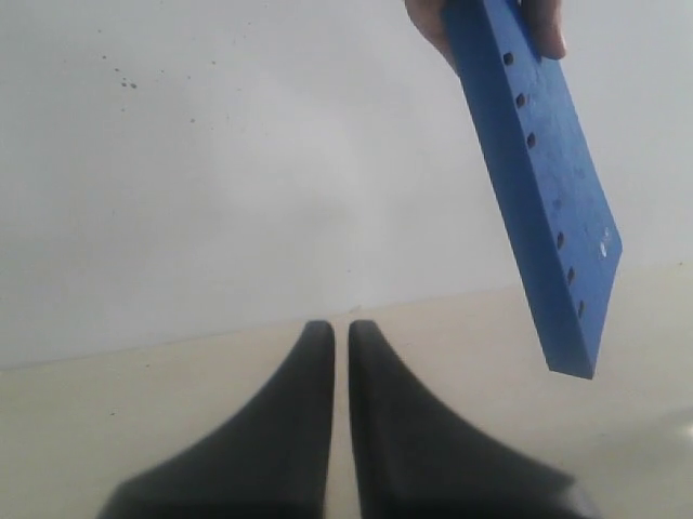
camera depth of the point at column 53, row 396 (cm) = 55.5
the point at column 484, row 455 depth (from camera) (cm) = 6.6
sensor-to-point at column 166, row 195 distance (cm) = 63.0
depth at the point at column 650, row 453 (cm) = 49.9
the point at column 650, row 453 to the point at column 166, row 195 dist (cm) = 56.8
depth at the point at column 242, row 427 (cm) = 7.2
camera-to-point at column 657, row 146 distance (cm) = 88.0
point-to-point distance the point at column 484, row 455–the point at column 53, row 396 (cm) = 59.9
